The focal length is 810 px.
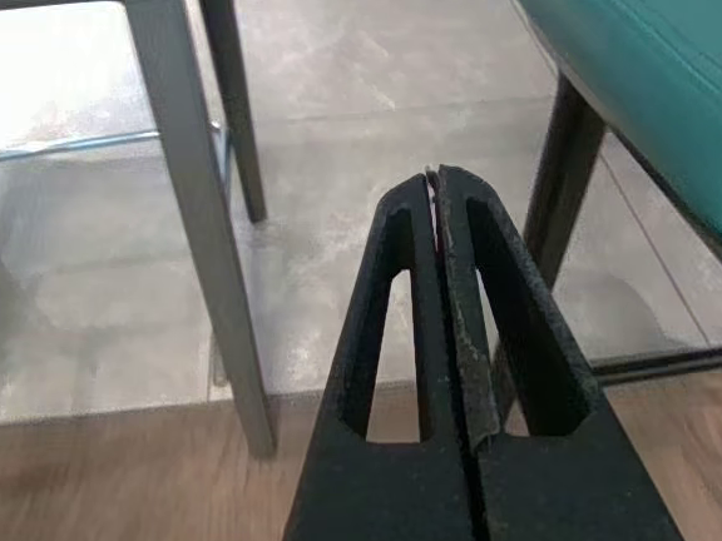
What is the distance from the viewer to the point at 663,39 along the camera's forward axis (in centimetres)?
33.0

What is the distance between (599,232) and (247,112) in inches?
20.81

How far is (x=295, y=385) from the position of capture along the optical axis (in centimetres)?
98.8

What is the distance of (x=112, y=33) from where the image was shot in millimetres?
1723

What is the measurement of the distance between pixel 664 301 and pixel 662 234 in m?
0.136

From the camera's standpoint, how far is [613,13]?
14.36 inches

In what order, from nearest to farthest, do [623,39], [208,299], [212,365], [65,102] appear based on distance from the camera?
[623,39] < [208,299] < [212,365] < [65,102]

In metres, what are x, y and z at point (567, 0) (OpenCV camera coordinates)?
(0.107, -0.140, 0.407)

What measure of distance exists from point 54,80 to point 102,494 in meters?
0.974

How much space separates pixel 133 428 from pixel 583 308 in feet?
1.911

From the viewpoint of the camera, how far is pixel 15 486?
905 mm

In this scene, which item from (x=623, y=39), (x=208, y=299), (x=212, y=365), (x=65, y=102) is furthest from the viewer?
(x=65, y=102)

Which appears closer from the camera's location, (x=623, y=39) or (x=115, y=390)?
(x=623, y=39)

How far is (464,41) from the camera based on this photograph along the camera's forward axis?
160.6 cm

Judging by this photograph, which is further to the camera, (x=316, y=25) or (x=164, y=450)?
(x=316, y=25)

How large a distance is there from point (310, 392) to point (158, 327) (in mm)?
231

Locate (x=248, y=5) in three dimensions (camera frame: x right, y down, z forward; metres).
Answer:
(-0.248, -0.596, 1.784)

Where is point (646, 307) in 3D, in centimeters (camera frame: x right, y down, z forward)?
(37.3, 4.7, 104.7)

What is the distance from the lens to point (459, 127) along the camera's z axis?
4.536ft

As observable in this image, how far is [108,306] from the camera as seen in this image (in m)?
1.103

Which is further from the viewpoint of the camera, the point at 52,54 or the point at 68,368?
the point at 52,54

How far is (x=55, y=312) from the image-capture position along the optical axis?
1095 mm

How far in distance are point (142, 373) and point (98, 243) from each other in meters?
0.275
